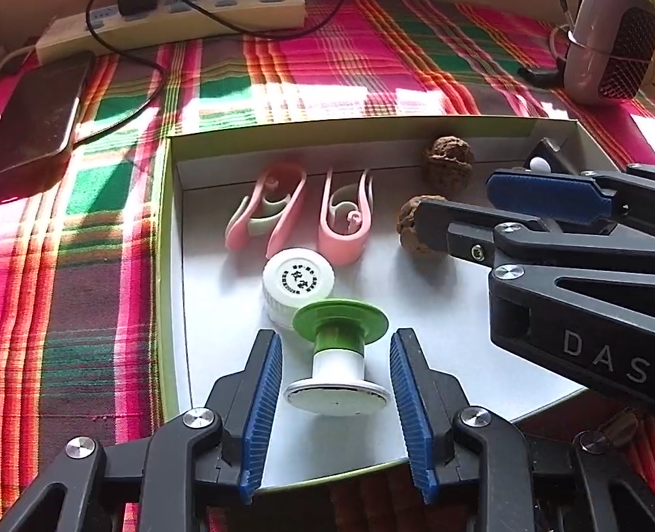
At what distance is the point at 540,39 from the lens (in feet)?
1.292

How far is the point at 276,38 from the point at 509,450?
332 millimetres

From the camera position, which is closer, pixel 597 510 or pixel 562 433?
pixel 597 510

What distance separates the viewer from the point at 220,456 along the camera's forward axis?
2.97 inches

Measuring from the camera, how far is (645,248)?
72 millimetres

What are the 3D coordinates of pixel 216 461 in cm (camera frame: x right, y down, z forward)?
(-2.3, 4.1, 7.4)

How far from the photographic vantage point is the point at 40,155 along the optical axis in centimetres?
18.3

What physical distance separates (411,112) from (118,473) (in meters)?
0.252

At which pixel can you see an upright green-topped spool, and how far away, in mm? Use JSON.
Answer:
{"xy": [339, 357], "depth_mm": 115}

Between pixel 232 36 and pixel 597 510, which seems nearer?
pixel 597 510

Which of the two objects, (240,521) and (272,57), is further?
(272,57)

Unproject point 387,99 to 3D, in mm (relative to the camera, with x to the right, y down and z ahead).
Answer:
(40, -111, 250)

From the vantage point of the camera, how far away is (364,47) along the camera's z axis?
0.303 m

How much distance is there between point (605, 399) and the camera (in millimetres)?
145

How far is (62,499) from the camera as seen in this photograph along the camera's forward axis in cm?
5.6

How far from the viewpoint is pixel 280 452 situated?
12.9cm

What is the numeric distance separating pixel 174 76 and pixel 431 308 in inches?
9.54

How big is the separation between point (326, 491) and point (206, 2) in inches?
14.66
